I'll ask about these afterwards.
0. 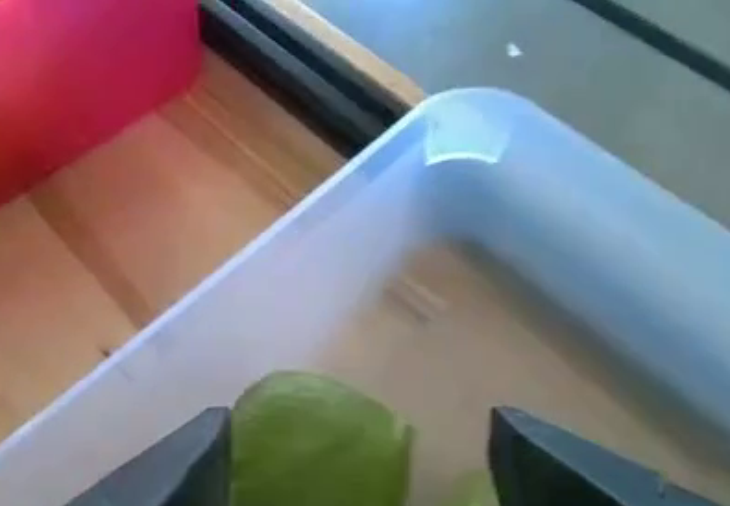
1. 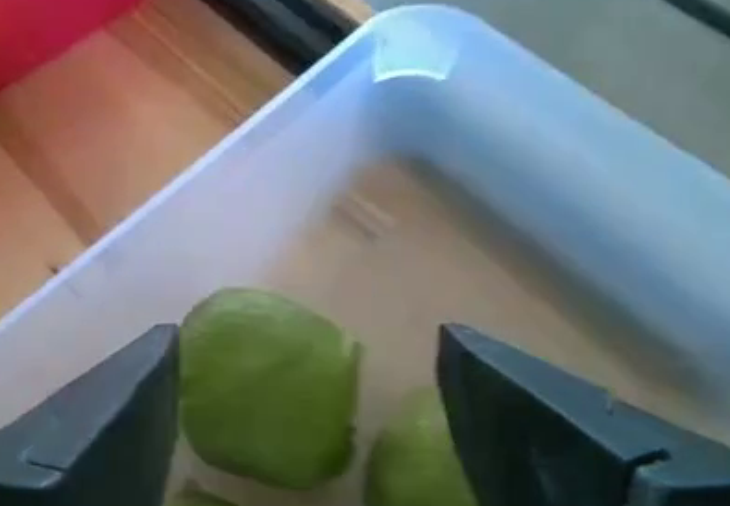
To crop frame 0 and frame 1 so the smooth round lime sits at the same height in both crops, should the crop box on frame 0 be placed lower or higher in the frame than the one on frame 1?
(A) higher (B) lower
(B) lower
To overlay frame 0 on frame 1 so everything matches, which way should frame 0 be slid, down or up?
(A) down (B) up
(B) up
